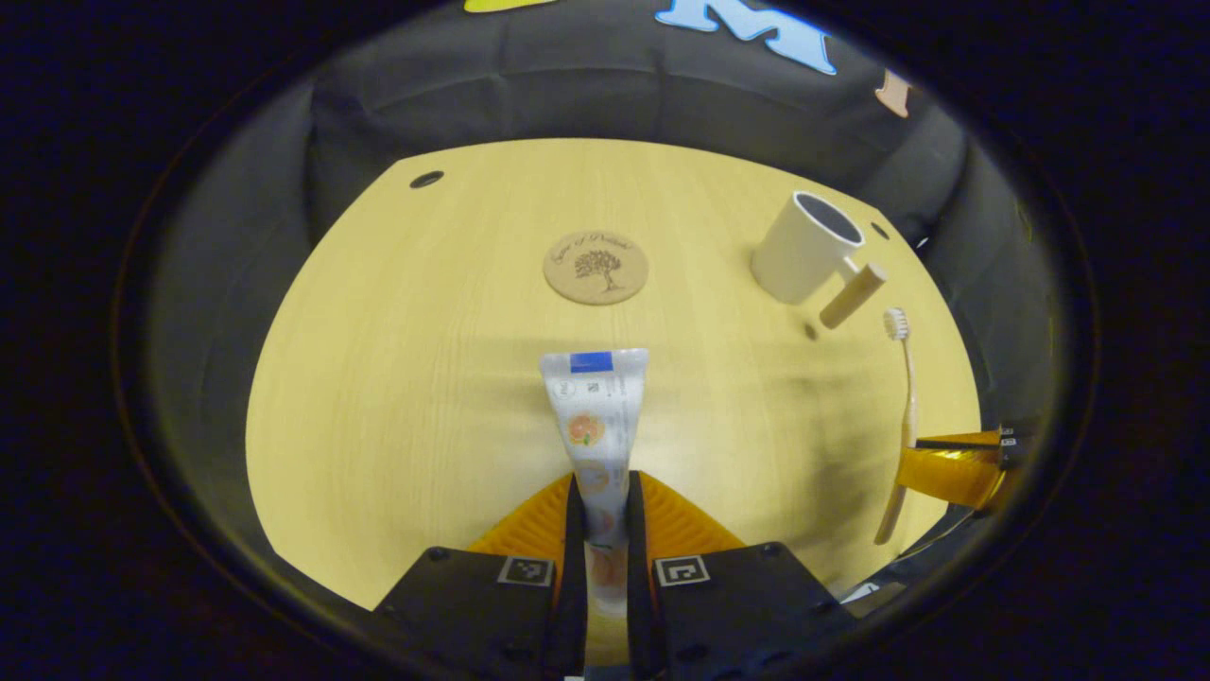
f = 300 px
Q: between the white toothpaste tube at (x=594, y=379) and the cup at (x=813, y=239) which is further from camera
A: cup
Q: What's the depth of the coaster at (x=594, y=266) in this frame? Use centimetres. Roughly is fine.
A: 27
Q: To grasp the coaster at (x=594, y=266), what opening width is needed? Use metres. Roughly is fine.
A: 0.09
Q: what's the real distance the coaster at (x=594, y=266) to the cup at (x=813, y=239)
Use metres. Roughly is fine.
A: 0.20
